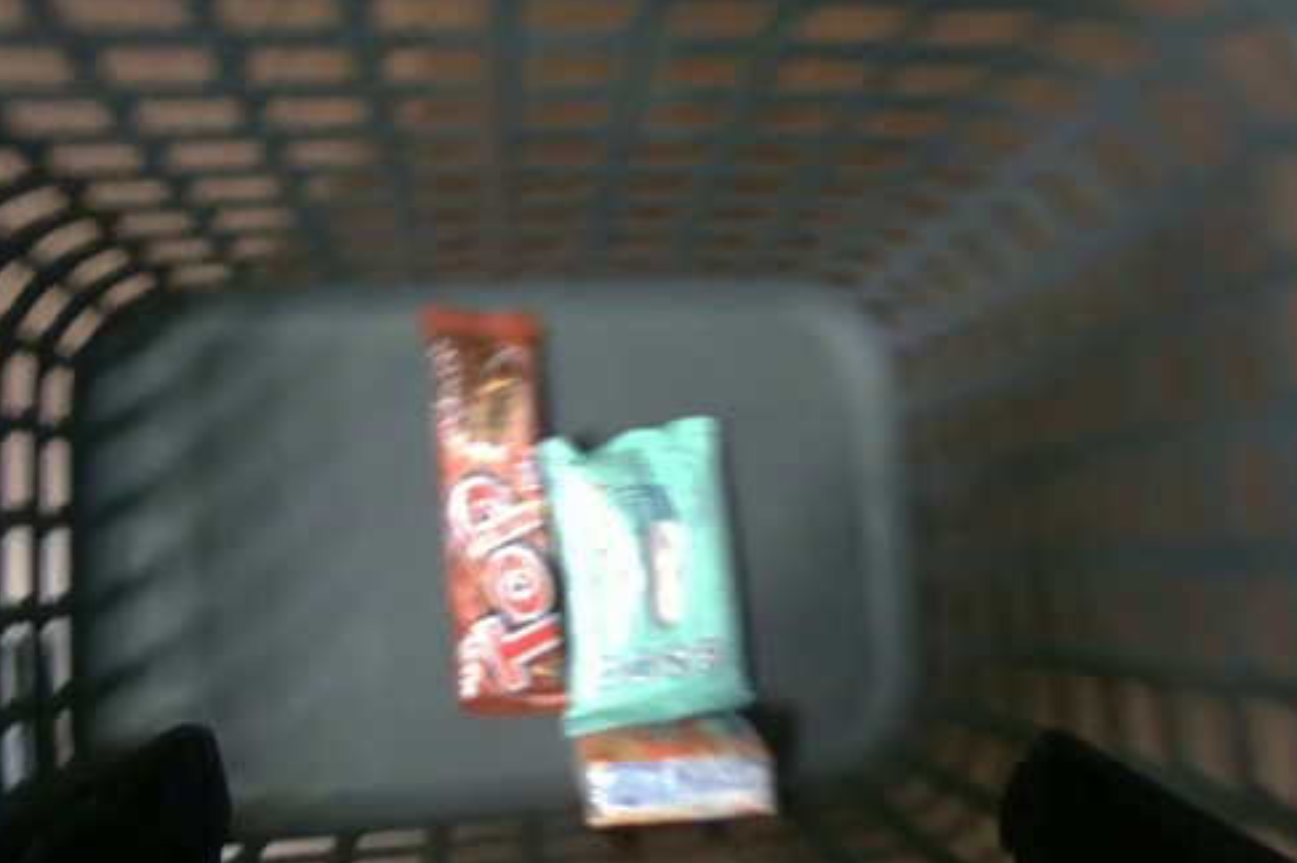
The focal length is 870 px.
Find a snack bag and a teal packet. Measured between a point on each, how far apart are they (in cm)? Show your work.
Snack bag: at (496, 544), depth ≈ 36.6 cm
Teal packet: at (635, 491), depth ≈ 38.1 cm
Gap in the image plane ≈ 6.3 cm
Depth gap = 38.1 − 36.6 = 1.5 cm
Distance = √(gap in the image plane² + depth gap²) = √(6.3² + 1.5²) = 6.5 cm
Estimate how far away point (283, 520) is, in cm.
36.8
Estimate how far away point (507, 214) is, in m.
0.323
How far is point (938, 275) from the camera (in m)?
0.373
